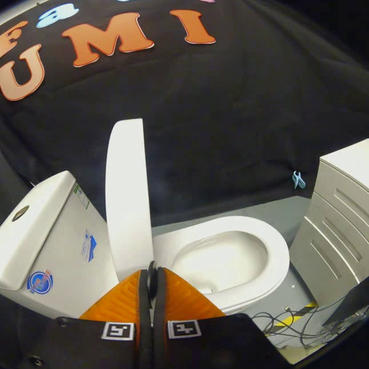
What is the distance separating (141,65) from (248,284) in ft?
3.171

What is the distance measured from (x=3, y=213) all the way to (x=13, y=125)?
55.3cm

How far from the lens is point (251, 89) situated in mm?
814

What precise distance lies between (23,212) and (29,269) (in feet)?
0.501

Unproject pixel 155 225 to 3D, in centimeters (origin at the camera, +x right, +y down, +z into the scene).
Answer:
(-18.9, 31.8, 121.6)

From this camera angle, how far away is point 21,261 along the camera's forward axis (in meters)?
0.157

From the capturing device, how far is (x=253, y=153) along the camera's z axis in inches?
40.55

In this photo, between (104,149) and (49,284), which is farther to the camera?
(104,149)

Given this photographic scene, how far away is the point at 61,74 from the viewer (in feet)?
1.861

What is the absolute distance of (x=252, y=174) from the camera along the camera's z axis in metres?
1.112

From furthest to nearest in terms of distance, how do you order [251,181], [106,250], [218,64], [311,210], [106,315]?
[251,181], [218,64], [311,210], [106,250], [106,315]

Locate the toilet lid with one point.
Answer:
(127,196)

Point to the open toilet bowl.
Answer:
(232, 258)

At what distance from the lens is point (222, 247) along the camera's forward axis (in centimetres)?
54.3

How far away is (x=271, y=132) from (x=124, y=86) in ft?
2.689

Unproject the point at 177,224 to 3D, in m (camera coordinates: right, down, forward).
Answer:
(-0.039, 0.303, 1.209)

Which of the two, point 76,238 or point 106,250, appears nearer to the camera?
point 76,238

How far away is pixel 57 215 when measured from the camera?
0.970 feet

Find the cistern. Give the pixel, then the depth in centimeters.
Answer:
(40, 236), 22.2 centimeters

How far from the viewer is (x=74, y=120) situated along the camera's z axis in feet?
2.406
